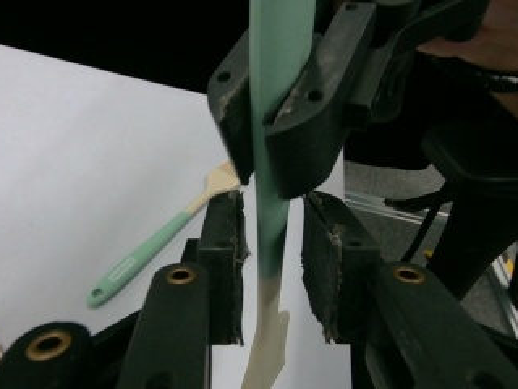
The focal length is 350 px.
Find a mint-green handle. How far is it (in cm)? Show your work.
Position in the image: (123, 271)
Opposite edges: (88, 304), (187, 213)
Apparent size = √((187 − 88)² + (304 − 213)²) = 134 px
Actual size ≈ 10.7 cm
Depth = focal length × actual size ÷ apparent size = 350 × 10.7 ÷ 134 = 27.9 cm
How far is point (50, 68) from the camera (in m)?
0.453
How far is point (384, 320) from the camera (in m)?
0.070
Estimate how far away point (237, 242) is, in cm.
8.4
